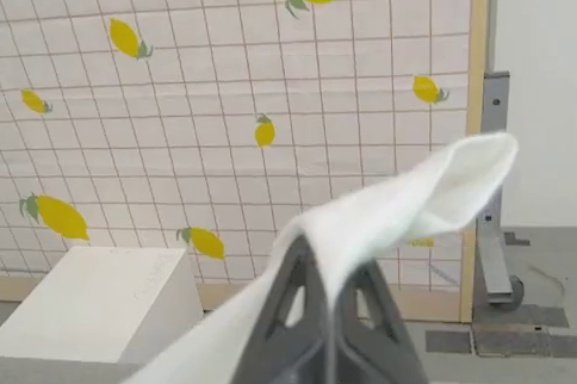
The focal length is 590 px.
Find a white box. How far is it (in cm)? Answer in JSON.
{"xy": [111, 304], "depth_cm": 87.9}
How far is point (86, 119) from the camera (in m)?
0.890
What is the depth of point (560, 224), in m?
1.034
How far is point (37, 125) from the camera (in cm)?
91.1
